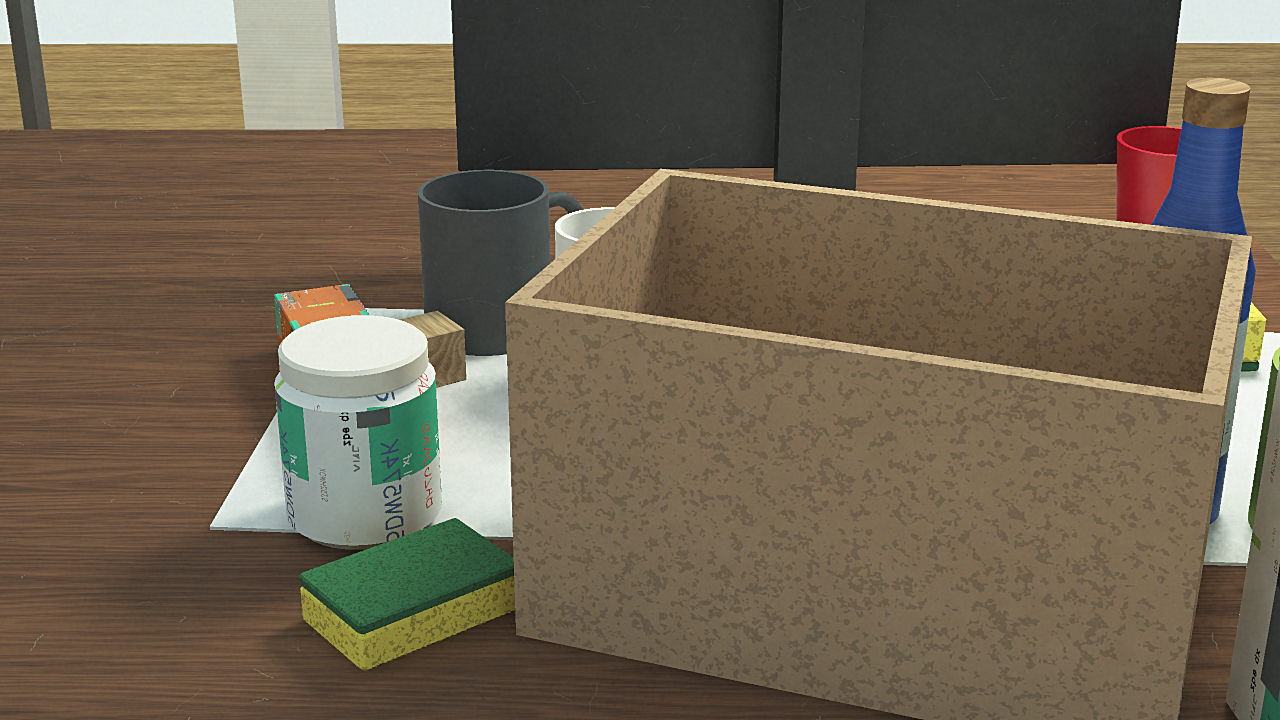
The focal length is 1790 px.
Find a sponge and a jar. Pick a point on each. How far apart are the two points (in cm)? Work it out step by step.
Sponge: at (408, 592), depth: about 83.6 cm
Jar: at (358, 431), depth: about 88.7 cm
Difference across the image: about 8.0 cm
Depth difference = 88.7 - 83.6 = 5.1 cm
Total distance = sqrt(difference across the image^2 + depth difference^2) = sqrt(8.0^2 + 5.1^2) = 9.5 cm
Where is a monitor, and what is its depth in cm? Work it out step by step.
Position in the image: (805, 83)
Edge pixels: (455, 95), (1169, 95)
Size in the image = 1169 - 455 = 714 px
Physical size: about 50.0 cm
Distance = focal length * physical size / size in the image = 1790 * 50.0 / 714 = 125.4 cm
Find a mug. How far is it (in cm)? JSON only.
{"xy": [483, 247], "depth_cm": 111.5}
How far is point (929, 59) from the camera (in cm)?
124.1
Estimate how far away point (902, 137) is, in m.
1.263
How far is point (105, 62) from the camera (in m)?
5.285
